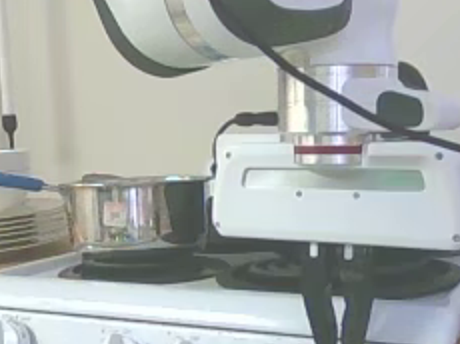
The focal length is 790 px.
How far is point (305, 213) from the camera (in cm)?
57.8
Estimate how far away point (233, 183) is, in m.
0.609
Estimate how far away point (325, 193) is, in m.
0.568
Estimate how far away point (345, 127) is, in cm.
53.3
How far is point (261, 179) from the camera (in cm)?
59.9
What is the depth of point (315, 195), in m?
0.573
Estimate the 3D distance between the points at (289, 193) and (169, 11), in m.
0.162
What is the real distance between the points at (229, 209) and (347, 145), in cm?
11.2
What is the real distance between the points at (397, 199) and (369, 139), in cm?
4.5
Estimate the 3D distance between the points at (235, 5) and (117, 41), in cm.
13.3
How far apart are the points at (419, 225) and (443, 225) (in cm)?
1.6
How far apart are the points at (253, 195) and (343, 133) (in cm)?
9.3
